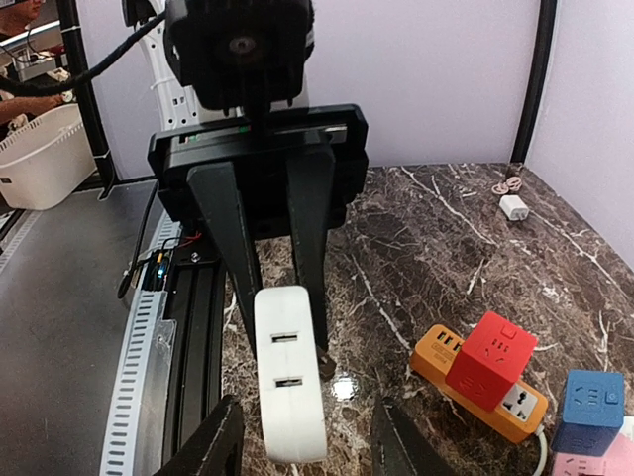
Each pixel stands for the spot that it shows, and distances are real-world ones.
How much is the distance from pixel column 116, row 118 to pixel column 591, row 353? No need to be exact. Looks like 36in.
How much is the distance from pixel column 515, row 425 to pixel column 124, row 153? No need to be exact. Looks like 32in.
How much is the distance from pixel column 474, row 407 to pixel column 158, row 337? No need to be exact. Looks like 14in.
I'd like the distance from the camera to pixel column 474, row 407. No need to be exact. 11in.
Does the camera see pixel column 515, row 425 from a shorter distance than pixel column 476, row 162? Yes
